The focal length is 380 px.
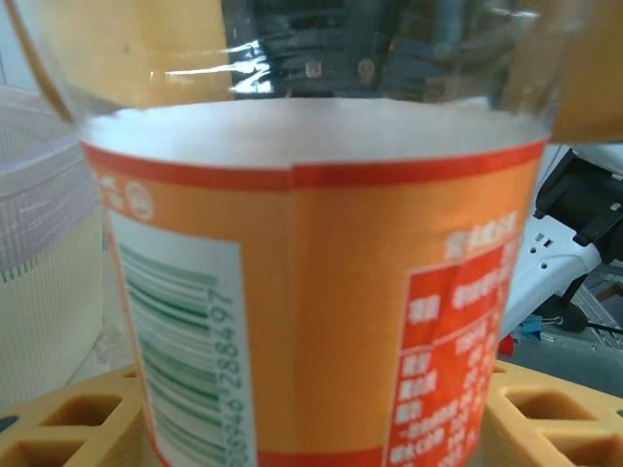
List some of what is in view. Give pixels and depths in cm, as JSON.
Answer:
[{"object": "orange label", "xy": [321, 321], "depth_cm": 4.7}]

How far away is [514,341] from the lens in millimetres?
692

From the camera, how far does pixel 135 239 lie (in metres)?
0.051

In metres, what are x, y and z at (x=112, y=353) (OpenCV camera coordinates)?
(-0.264, 0.166, 0.508)

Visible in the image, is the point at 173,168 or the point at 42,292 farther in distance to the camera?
the point at 42,292

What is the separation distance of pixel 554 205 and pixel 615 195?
47 millimetres

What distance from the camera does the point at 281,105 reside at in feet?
0.154

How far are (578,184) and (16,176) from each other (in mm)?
478

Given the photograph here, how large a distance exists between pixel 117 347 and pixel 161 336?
1.782 ft

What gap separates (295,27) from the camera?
4.8 centimetres

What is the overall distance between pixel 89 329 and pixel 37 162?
252 mm

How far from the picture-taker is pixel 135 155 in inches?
1.89

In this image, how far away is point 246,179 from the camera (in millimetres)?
44

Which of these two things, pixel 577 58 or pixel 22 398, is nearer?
pixel 577 58

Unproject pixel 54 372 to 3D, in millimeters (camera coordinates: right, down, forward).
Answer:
(-273, 152, 404)

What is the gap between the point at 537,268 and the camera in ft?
1.178

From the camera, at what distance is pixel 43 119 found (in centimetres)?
44.9

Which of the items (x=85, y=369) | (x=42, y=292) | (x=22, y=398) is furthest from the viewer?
(x=85, y=369)
